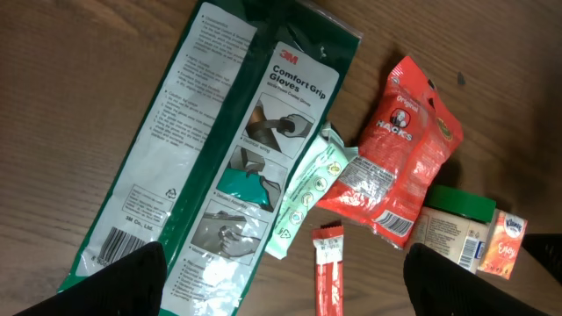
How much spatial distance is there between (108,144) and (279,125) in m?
0.139

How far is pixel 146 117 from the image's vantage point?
22.8 centimetres

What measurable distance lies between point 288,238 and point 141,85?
0.179 m

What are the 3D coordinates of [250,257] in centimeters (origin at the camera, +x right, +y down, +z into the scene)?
(-2.6, 8.1, 23.3)

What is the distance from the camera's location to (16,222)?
21.5cm

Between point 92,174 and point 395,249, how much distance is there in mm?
307

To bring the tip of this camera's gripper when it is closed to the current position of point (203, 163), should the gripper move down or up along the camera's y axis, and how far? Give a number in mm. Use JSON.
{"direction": "up", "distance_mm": 30}

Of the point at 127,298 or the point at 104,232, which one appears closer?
the point at 127,298

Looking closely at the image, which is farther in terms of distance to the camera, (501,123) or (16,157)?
(501,123)

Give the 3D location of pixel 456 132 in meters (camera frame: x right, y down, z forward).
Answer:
(0.182, -0.028, 0.298)

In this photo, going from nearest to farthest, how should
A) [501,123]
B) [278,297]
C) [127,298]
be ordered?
[127,298] → [278,297] → [501,123]

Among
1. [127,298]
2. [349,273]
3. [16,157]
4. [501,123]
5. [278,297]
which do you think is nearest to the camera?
[127,298]

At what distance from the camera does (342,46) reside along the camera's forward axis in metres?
0.252

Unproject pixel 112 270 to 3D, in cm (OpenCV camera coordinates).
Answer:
(-4.5, 2.9, 7.4)

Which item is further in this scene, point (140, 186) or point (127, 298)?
point (140, 186)

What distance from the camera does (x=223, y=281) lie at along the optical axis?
0.231 m

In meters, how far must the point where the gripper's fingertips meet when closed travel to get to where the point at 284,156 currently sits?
0.141

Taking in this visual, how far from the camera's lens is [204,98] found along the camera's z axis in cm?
23.1

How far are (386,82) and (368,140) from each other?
0.059 m

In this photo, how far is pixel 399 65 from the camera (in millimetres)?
266

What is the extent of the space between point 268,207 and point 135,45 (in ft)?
0.554

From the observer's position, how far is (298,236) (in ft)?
0.927

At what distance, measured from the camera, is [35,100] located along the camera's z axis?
211 millimetres

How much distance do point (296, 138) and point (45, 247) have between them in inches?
8.52

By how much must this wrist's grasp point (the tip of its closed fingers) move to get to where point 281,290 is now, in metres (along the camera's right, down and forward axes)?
(-0.001, 0.097, 0.187)

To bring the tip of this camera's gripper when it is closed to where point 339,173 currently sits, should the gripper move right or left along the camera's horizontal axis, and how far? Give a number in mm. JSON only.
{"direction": "right", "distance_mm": 52}

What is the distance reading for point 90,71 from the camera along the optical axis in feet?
0.722
